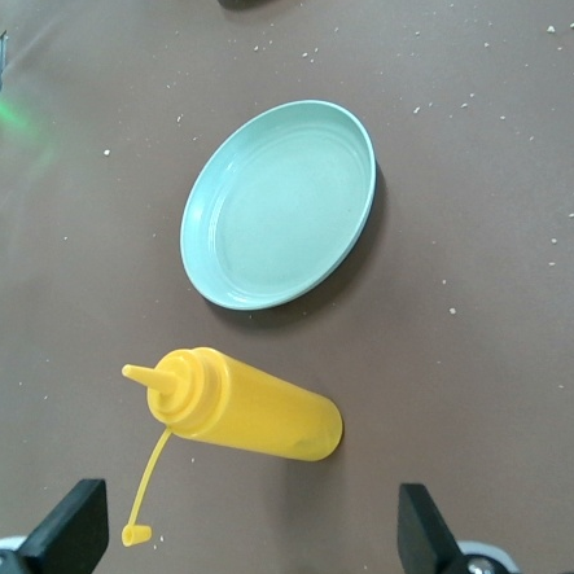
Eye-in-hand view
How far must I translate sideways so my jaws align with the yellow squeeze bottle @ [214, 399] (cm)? left 2.6
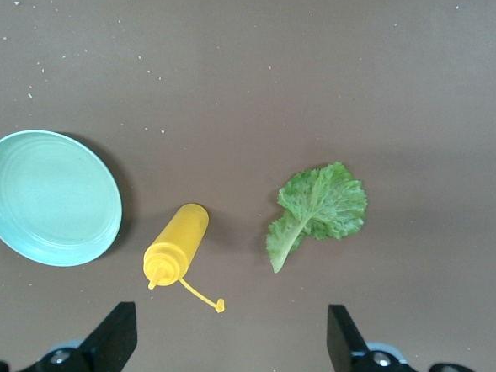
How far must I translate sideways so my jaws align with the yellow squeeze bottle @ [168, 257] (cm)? left 7.6
